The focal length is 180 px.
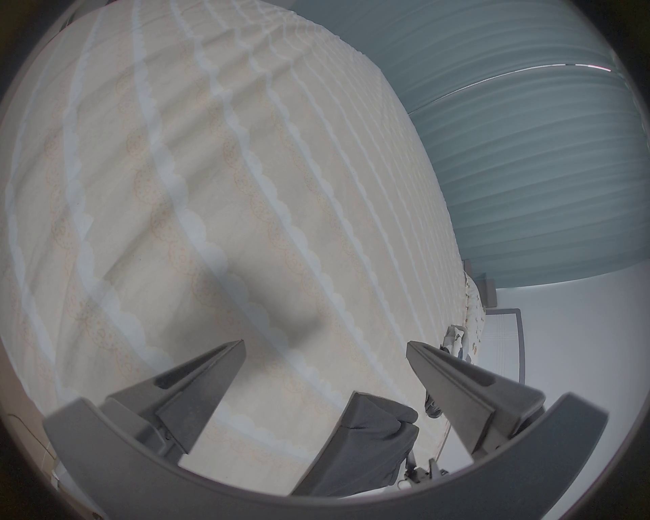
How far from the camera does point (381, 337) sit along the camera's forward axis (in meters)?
0.25

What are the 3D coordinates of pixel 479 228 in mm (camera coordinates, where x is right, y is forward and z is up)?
(1273, 1130, 264)

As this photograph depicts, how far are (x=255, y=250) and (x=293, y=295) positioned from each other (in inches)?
2.12

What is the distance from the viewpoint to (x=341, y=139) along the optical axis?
0.809ft

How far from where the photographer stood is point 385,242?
11.42 inches

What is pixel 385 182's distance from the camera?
1.078 feet

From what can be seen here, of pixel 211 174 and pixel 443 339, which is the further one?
pixel 443 339

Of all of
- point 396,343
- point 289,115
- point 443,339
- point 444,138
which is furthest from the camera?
point 444,138

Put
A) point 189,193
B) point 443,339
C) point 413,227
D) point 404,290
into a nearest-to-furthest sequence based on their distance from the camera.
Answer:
1. point 189,193
2. point 404,290
3. point 413,227
4. point 443,339

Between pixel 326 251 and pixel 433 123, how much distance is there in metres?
1.44

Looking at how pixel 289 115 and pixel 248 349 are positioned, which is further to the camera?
pixel 289 115

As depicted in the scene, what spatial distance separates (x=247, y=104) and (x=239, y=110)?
0.02m

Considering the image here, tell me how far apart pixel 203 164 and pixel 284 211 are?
0.276ft

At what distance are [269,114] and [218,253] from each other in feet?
0.55

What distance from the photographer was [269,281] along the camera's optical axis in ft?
0.48

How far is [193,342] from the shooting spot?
0.10 m

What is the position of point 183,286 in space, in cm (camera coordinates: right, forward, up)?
(-9.7, 10.1, -1.8)

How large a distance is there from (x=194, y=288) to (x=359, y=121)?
405mm

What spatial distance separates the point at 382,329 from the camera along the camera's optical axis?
25.5cm

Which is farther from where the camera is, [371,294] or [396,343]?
[396,343]

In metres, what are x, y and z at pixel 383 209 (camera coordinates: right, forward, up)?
(0.107, 0.303, 0.092)

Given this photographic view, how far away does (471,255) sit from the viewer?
130.3 centimetres

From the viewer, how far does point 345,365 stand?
0.641ft
